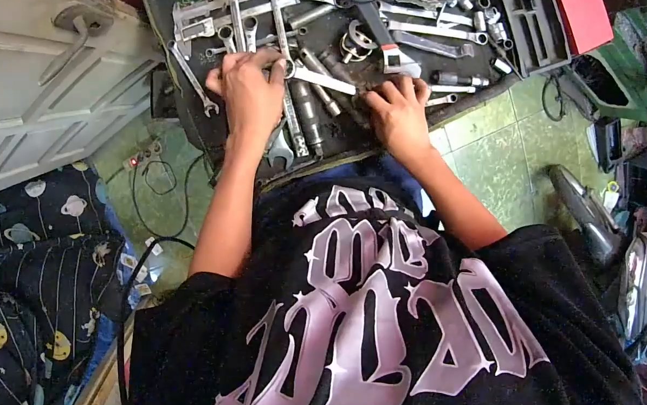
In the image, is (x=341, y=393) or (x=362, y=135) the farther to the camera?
(x=362, y=135)

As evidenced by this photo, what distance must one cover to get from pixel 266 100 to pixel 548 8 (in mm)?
635

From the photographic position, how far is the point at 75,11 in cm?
32.9

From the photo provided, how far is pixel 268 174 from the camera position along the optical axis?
0.598 metres

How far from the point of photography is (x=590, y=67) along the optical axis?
1.120 m

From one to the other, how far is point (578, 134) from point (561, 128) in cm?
14.8

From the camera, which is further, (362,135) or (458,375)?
(362,135)

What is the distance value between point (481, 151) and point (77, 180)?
5.920ft

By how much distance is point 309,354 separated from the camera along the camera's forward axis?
233 mm

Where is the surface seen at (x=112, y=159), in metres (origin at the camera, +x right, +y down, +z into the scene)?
(-0.968, -0.165, 1.302)

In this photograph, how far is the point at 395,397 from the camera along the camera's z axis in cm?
18.7

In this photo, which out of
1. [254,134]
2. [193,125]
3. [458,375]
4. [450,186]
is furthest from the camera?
[193,125]

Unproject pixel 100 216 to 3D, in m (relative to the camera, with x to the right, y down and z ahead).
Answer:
(-0.958, 0.095, 1.211)

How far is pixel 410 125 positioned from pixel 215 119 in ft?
1.084

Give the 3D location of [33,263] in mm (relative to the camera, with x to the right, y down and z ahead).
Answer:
(-1106, 285, 907)

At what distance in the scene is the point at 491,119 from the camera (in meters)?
1.333

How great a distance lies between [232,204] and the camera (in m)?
0.403

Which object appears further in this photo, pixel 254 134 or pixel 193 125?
pixel 193 125

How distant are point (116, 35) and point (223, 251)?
0.493 metres

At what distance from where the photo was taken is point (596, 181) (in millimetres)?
1464

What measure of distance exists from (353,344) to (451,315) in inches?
3.08

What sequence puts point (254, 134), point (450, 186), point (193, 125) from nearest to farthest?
point (254, 134)
point (450, 186)
point (193, 125)

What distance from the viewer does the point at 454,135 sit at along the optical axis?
135.4cm
